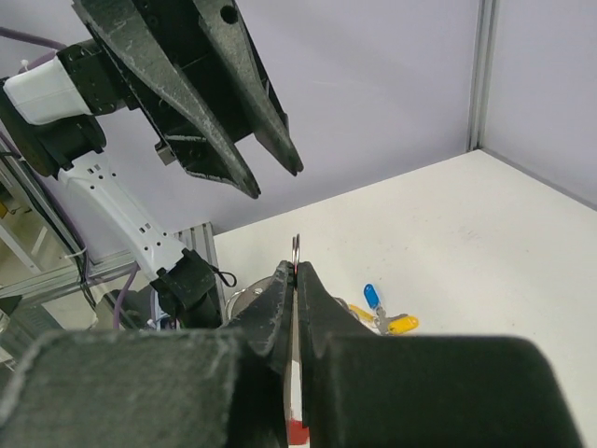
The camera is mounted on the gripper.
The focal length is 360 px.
In this picture, how far from the camera is the surface at (547, 335), in millimetres? Roughly is fine. Leave out the unit.
494
Which sits in front relative to the camera, the surface at (162, 307) or the surface at (358, 214)?
surface at (162, 307)
Does the camera see the surface at (1, 273) from a shorter distance than the surface at (574, 339)?
no
